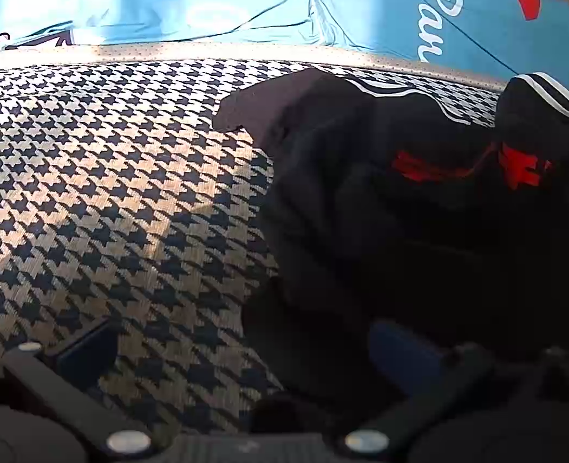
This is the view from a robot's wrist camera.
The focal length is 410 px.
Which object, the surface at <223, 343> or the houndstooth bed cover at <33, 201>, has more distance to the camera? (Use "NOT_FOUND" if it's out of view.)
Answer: The houndstooth bed cover at <33, 201>
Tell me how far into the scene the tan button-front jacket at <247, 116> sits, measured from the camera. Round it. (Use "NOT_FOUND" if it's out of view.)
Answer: NOT_FOUND
